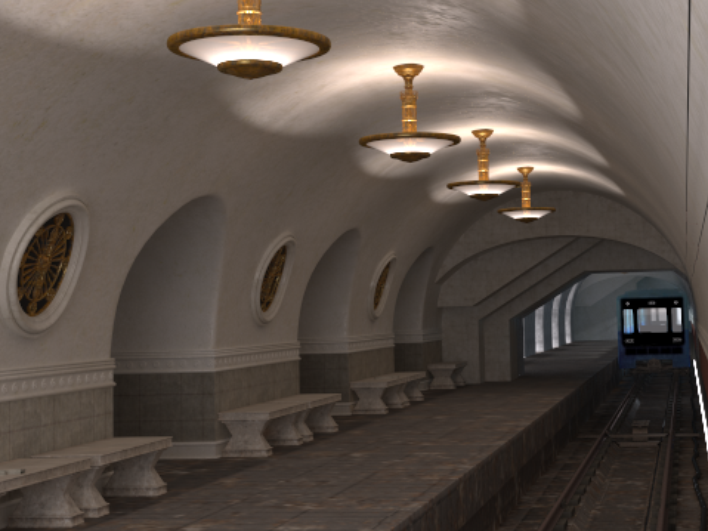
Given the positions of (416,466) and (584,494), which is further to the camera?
(584,494)

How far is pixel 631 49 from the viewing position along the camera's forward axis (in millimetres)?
5659

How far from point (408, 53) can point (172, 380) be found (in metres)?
5.20

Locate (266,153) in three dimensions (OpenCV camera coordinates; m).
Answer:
(-0.93, -1.21, 14.19)

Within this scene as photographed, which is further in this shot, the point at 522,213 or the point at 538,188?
the point at 538,188

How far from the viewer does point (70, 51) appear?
9379 mm

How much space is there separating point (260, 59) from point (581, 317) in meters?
57.2

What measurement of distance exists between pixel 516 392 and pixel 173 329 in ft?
36.5

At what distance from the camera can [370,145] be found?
12890 mm

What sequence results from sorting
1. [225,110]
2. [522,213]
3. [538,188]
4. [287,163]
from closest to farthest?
[225,110], [287,163], [522,213], [538,188]

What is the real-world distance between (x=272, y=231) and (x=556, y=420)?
302 inches

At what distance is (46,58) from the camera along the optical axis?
9.26 metres

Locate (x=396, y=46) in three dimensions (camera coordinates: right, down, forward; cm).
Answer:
(39, -201, 1196)

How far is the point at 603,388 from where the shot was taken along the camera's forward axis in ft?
120

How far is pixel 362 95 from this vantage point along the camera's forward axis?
14.0 meters

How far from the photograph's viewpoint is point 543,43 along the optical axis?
9.40 metres

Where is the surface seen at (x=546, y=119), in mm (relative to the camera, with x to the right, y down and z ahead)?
(2273, -1733, 15345)

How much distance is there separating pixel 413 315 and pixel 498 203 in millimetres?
2892

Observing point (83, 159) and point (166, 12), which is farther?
point (83, 159)

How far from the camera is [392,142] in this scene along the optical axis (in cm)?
1259

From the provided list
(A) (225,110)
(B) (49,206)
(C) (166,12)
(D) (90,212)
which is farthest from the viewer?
(A) (225,110)

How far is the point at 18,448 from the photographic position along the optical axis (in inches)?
431

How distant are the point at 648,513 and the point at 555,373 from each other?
15316mm
